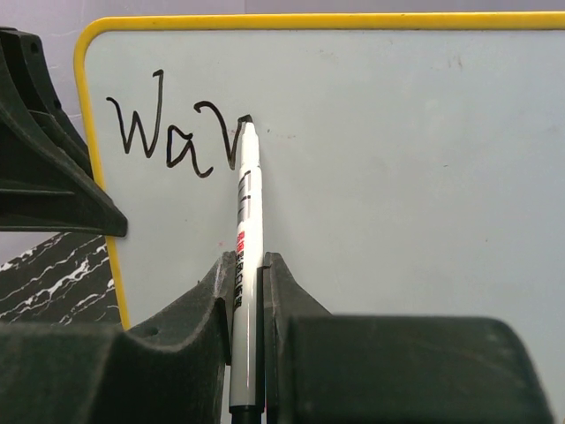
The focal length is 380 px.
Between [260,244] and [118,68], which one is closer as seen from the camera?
[260,244]

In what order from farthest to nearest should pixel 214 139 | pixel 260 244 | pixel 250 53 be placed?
pixel 214 139
pixel 250 53
pixel 260 244

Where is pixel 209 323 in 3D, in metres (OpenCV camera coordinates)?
(-0.015, 0.023, 0.078)

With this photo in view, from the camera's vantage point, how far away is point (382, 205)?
0.188m

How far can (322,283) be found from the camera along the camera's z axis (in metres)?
0.213

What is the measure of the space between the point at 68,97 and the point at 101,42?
0.424 metres

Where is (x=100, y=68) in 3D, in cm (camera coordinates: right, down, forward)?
(-9.3, -7.3, 19.2)

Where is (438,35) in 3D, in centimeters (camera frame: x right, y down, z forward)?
(6.2, -7.0, 15.4)

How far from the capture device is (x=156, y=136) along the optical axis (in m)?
0.200

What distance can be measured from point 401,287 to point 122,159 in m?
0.167

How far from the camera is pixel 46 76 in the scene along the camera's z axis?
0.711 feet

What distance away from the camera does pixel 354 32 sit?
16.0 centimetres

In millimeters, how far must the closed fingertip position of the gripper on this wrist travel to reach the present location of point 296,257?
65

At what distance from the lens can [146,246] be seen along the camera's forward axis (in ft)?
0.756

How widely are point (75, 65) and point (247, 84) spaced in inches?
3.55

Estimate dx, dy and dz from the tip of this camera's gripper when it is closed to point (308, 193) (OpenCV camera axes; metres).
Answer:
(0.025, -0.028, 0.046)

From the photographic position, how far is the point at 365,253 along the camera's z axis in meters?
0.200

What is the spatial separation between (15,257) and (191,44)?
1.697 feet

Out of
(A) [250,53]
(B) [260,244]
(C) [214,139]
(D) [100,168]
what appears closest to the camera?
(B) [260,244]

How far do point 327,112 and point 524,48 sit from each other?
0.261ft

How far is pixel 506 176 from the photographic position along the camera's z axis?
0.170 meters

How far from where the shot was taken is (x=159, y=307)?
0.247 m

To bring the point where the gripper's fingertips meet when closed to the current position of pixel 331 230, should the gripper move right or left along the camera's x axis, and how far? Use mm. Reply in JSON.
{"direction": "right", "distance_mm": 38}

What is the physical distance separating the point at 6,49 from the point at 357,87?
0.601 ft

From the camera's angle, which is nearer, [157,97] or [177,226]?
[157,97]

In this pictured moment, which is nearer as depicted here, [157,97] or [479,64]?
[479,64]

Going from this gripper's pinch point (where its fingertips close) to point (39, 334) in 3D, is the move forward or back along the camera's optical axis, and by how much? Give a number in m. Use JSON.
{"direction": "back", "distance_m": 0.116}
